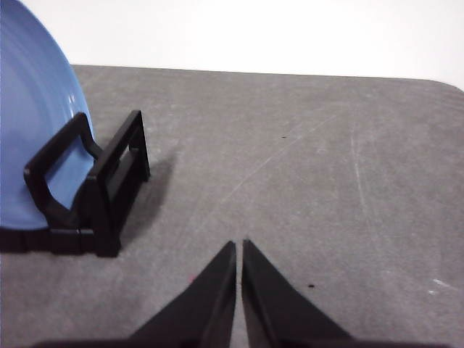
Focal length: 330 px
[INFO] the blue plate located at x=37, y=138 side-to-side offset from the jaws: left: 187 millimeters
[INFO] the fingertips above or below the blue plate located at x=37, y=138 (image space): below
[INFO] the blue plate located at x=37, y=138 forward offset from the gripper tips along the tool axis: 193 millimeters
